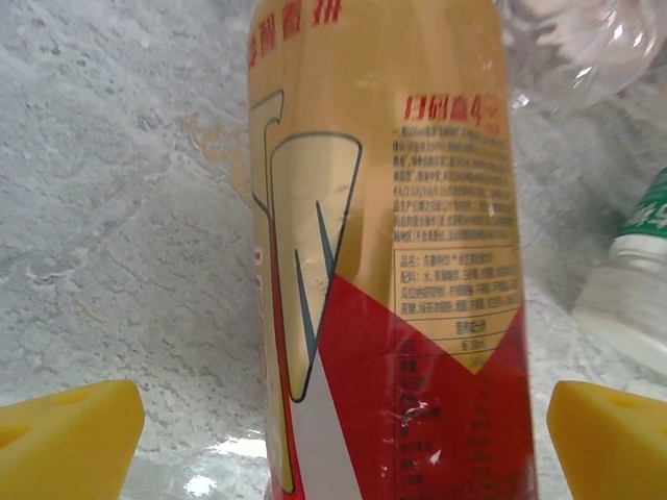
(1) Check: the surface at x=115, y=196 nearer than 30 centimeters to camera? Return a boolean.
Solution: true
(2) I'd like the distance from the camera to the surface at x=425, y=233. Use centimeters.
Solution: 7.4 centimeters
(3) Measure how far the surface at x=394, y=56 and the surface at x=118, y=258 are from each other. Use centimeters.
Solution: 10.5 centimeters
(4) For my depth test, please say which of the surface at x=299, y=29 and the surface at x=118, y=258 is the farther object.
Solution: the surface at x=118, y=258
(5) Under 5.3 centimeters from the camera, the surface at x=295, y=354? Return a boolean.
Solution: false
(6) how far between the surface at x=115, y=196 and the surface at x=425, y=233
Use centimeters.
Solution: 10.6 centimeters
